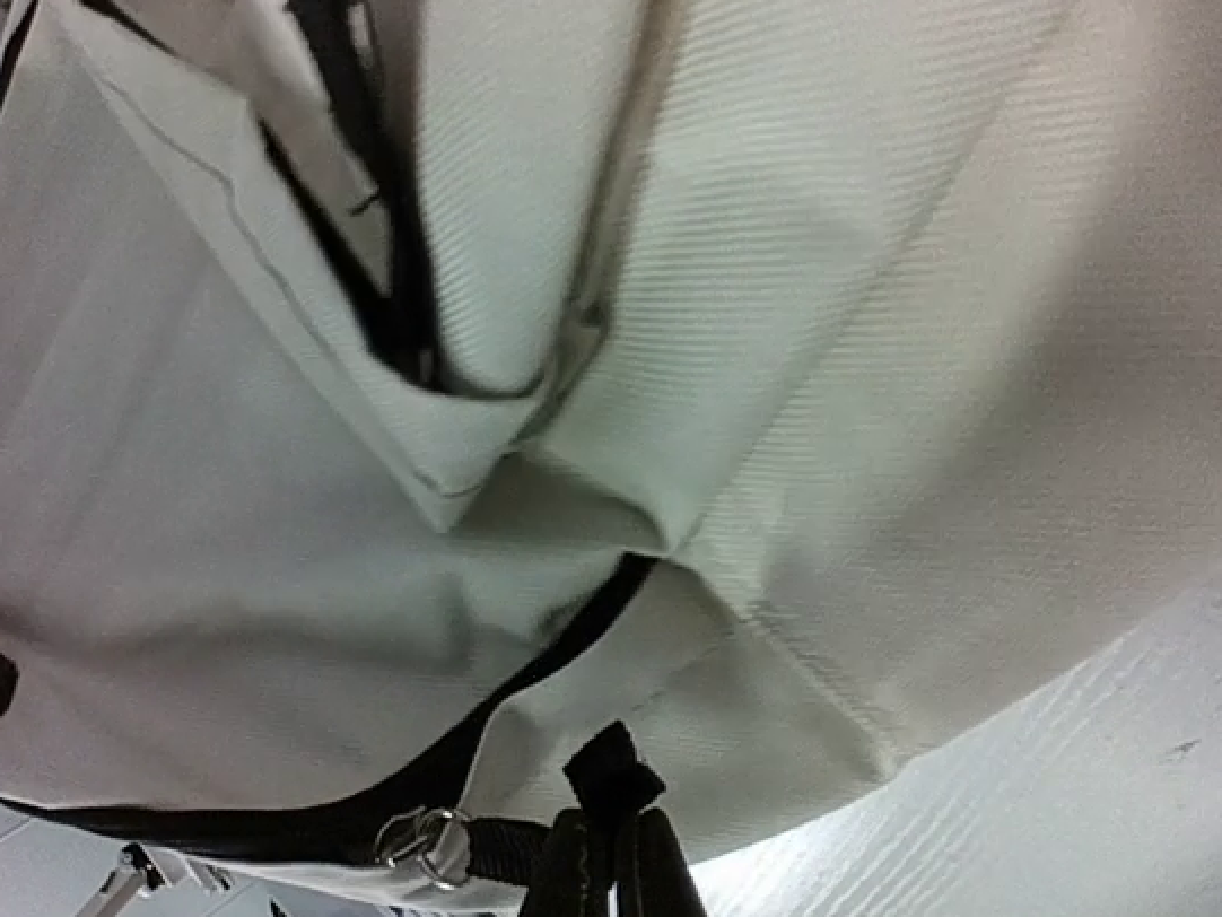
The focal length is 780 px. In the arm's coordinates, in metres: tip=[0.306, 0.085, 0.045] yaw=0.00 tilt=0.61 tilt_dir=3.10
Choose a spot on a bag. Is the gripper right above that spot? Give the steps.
Bag: pixel (737, 328)
Spot straight below the gripper: (775, 674)
Gap right in the picture ~ -0.010 m
Gap up in the picture ~ 0.057 m
Picture right, in the arm's axes = (cos(yaw), sin(yaw)) = (cos(0.00), sin(0.00)) = (1.000, 0.000)
Picture up, in the arm's axes = (-sin(yaw), cos(yaw)) = (0.000, 1.000)
Move = gap right * picture right + gap up * picture up = -0.010 * (1.000, 0.000) + 0.057 * (0.000, 1.000) = (-0.010, 0.057) m
New position = tip + move = (0.306, 0.085) + (-0.010, 0.057) = (0.296, 0.142) m
Distance to move = sqrt((-0.010)**2 + 0.057**2) = 0.058 m
Lined up (within 0.02 m)? 0.058 >= 0.02, so no
